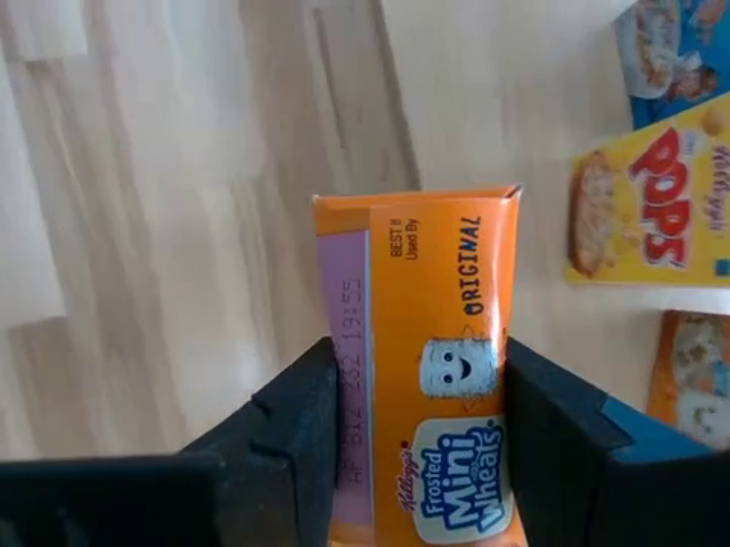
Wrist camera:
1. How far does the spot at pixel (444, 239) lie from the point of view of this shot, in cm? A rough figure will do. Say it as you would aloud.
nine centimetres
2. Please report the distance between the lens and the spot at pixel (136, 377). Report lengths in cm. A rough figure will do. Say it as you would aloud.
twenty-nine centimetres
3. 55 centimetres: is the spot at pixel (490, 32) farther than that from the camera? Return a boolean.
false
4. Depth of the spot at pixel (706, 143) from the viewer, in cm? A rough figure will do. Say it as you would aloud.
nineteen centimetres
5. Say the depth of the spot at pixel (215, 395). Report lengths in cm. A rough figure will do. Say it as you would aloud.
thirty centimetres
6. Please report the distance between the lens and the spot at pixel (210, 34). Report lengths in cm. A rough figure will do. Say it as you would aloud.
thirty centimetres
